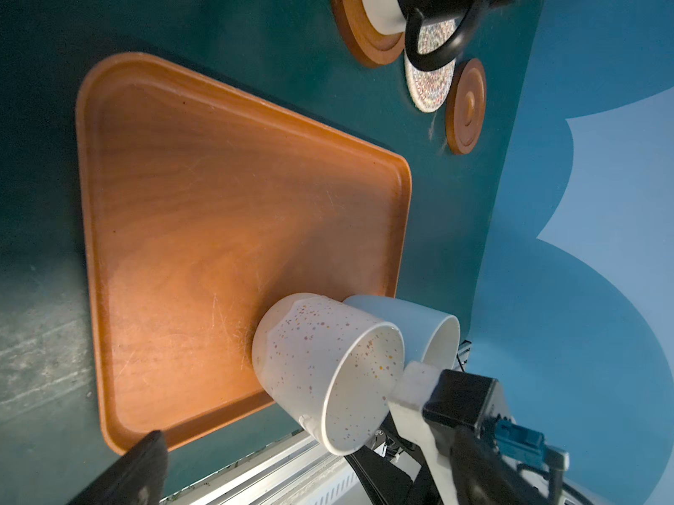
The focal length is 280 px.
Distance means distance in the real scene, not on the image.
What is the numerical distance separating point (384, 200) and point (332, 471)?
326 millimetres

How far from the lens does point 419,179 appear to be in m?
0.385

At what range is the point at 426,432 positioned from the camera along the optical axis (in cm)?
13.8

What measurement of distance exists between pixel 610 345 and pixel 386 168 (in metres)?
0.557

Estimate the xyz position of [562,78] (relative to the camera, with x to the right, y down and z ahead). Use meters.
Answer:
(0.404, -0.294, 0.592)

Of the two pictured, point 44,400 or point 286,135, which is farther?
point 286,135

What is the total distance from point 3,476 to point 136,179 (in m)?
0.159

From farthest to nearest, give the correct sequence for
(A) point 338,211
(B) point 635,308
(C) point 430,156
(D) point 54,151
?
(B) point 635,308 → (C) point 430,156 → (A) point 338,211 → (D) point 54,151

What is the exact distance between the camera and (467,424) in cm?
13.0

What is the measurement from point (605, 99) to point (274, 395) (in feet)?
2.322

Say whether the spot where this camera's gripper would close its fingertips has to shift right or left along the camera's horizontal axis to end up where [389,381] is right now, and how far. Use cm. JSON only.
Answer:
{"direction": "right", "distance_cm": 5.1}

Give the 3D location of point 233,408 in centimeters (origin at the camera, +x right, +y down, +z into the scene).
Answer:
(-8.5, 12.0, 21.6)

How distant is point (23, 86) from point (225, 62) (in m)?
0.100

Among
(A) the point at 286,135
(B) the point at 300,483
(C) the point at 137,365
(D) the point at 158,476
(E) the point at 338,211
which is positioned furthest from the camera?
(B) the point at 300,483

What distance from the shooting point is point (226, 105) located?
0.586ft

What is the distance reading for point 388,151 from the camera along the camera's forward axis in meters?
0.303

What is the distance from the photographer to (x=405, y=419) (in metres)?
0.146

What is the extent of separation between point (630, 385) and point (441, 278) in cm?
38.8

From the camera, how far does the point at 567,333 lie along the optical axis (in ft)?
1.947

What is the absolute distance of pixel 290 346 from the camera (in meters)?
0.192

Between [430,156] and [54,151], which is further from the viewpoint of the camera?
[430,156]

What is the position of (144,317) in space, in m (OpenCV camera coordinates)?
(-0.118, 0.037, 0.159)

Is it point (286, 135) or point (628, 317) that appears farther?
point (628, 317)

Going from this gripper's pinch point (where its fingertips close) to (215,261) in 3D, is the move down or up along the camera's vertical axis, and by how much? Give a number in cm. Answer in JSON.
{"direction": "up", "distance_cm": 5.2}

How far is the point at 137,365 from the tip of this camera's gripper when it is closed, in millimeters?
133

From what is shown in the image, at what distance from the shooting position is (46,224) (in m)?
0.123

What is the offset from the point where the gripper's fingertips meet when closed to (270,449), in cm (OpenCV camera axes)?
(-5.6, 12.5, 17.5)
